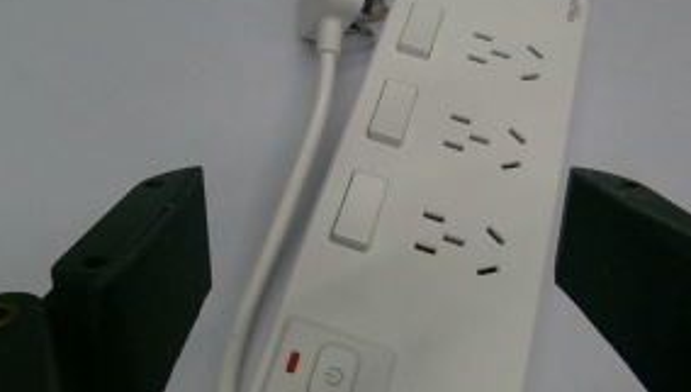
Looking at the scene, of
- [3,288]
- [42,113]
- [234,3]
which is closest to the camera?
[3,288]

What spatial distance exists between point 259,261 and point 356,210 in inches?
1.61

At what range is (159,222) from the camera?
8.5 cm

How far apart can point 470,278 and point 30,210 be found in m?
0.172

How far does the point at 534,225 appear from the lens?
19.2cm

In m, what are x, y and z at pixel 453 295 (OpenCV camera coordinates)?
(0.037, 0.034, 0.180)

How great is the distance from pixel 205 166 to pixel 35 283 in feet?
0.253

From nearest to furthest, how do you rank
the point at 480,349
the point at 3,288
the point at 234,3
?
the point at 480,349 < the point at 3,288 < the point at 234,3

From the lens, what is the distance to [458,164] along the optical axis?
0.200 m

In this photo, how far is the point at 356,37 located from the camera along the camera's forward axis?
0.827 ft

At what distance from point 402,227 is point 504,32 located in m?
0.102

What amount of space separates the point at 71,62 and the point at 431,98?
16.1 centimetres

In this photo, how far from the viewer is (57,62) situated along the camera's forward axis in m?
0.236

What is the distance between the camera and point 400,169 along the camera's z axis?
198mm

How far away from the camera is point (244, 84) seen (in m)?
0.238

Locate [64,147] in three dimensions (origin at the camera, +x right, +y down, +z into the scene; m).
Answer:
(-0.117, -0.020, 0.221)

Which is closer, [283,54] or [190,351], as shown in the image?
[190,351]

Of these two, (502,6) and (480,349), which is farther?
(502,6)

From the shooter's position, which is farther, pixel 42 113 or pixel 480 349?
pixel 42 113

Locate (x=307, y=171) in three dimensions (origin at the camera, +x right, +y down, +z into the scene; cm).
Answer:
(-1.4, -0.9, 20.5)

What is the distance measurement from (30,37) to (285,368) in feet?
0.632

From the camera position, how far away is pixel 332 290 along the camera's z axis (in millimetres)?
178

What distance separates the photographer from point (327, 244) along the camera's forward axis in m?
0.185
